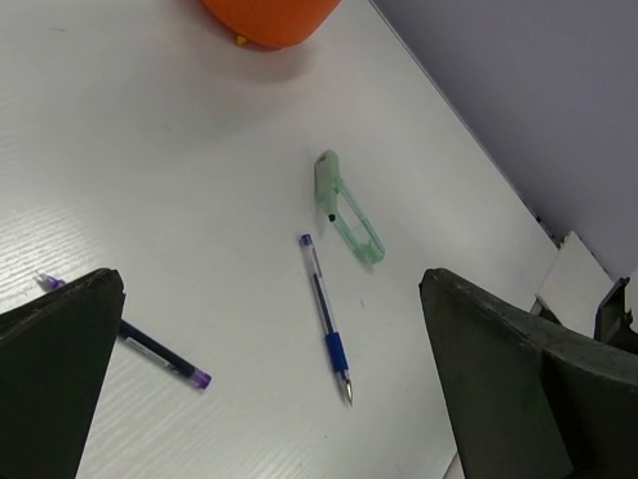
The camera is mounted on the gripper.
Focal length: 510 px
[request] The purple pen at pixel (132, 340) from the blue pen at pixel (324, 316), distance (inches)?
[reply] Just about 6.0 in.
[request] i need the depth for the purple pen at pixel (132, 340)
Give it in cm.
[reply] Looks like 29.7 cm.
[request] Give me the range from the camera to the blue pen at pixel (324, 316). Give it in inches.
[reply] The blue pen at pixel (324, 316) sits about 15.6 in away.
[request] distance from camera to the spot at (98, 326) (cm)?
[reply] 13.0 cm.
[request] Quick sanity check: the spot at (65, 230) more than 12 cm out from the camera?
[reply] yes
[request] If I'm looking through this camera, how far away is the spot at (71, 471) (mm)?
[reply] I'd estimate 116 mm.
